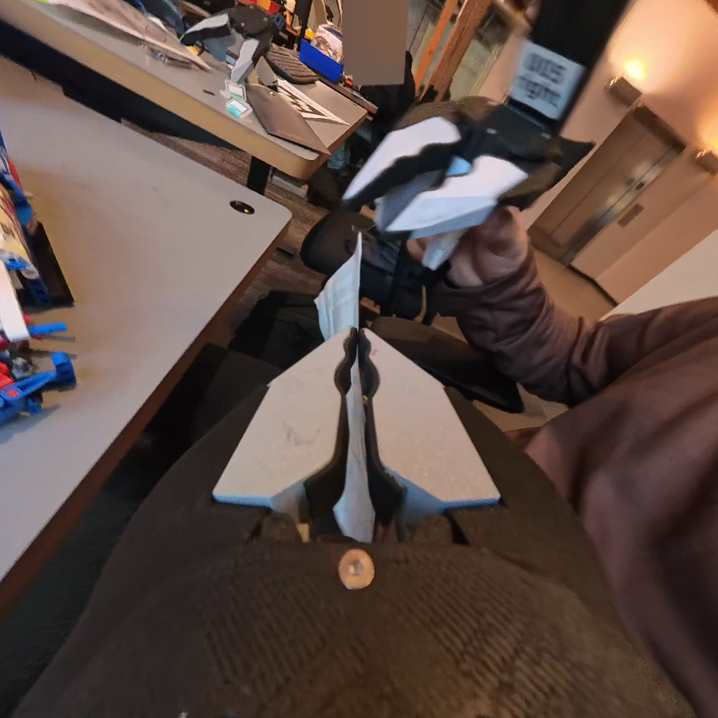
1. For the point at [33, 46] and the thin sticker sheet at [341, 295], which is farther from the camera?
The point at [33, 46].
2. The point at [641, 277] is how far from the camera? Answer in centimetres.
About 482.1 centimetres.
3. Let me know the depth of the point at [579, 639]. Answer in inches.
About 1.7 inches.
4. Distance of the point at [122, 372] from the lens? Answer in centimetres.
About 20.9 centimetres.
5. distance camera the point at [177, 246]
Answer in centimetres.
About 32.3 centimetres.
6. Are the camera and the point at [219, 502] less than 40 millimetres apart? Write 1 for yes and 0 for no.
0
